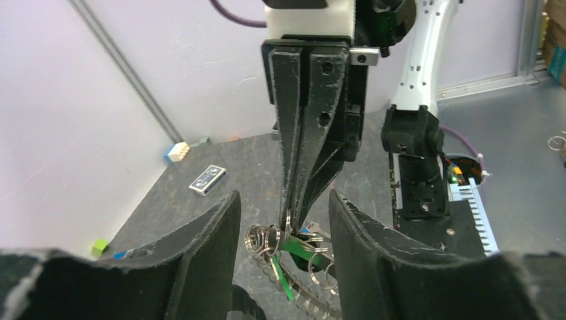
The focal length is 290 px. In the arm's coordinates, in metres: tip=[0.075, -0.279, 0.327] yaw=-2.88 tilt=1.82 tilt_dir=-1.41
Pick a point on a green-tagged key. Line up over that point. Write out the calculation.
Green-tagged key: at (273, 258)
Spot straight below the gripper: below the image
Error right in the image ≈ -0.031 m
Error up in the image ≈ 0.010 m
Image right, in the arm's axes = (cos(yaw), sin(yaw)) = (cos(-2.88), sin(-2.88)) = (-0.966, -0.259)
Image up, in the arm's axes = (-sin(yaw), cos(yaw)) = (0.259, -0.966)
Move = error right × image right + error up × image up = -0.031 × (-0.966, -0.259) + 0.010 × (0.259, -0.966) = (0.033, -0.002) m
New position = tip + move = (0.075, -0.279) + (0.033, -0.002) = (0.108, -0.281) m
Distance to move = √(0.033² + (-0.002)²) = 0.033 m
Lined up before moving (within 0.02 m)? 0.033 ≥ 0.02, so no
